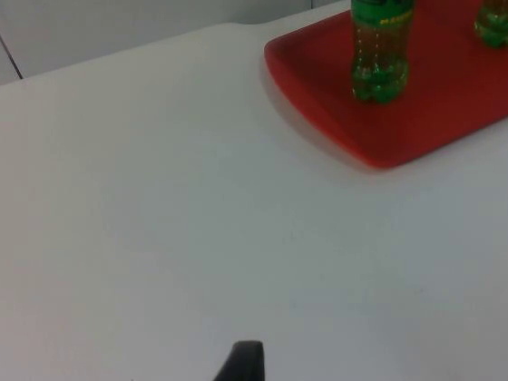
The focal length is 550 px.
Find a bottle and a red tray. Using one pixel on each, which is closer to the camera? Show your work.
Bottle: at (382, 20), depth ≈ 52.6 cm
Red tray: at (467, 84), depth ≈ 61.7 cm
Depths: 52.6 < 61.7
Closer: bottle
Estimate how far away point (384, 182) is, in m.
0.539
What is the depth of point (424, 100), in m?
0.606
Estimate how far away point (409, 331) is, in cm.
43.7
